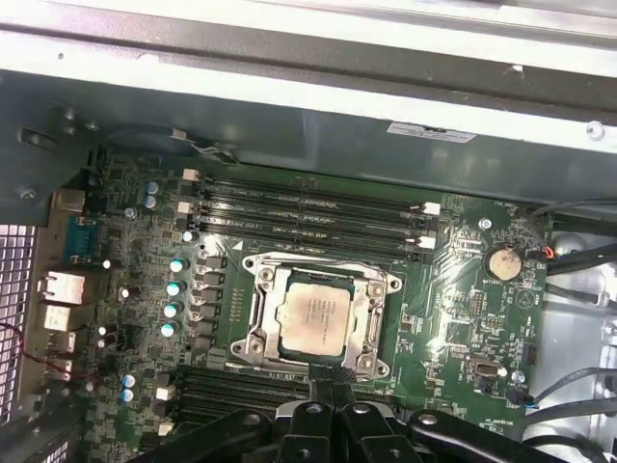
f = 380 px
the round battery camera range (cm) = 24
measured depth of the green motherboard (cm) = 25
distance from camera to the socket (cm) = 25
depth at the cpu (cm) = 24
